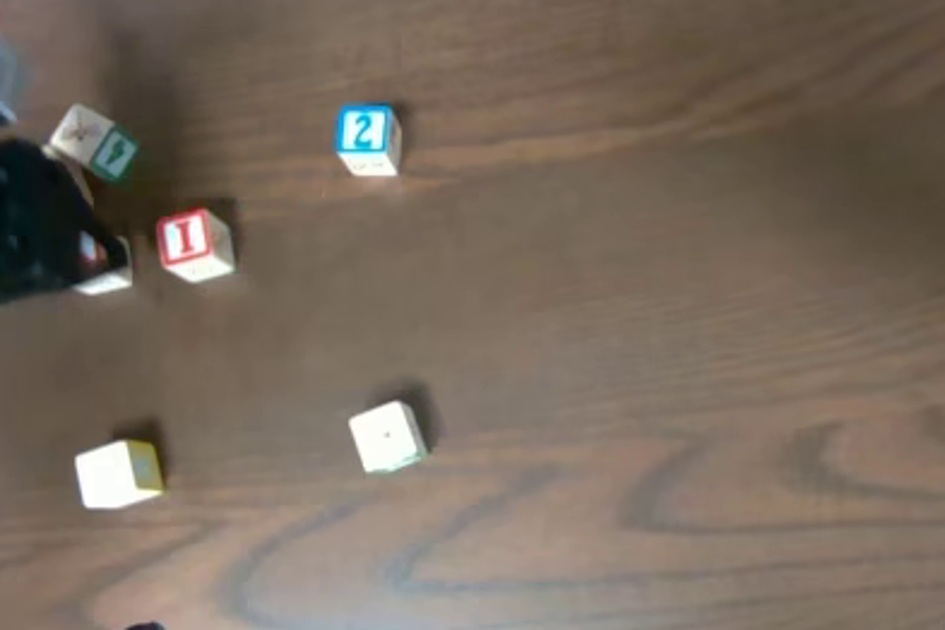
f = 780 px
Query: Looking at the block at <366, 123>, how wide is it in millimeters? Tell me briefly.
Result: Looks like 36mm.
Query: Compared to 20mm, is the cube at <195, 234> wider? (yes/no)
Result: yes
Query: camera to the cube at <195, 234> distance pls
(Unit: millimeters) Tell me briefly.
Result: 447mm, roughly.
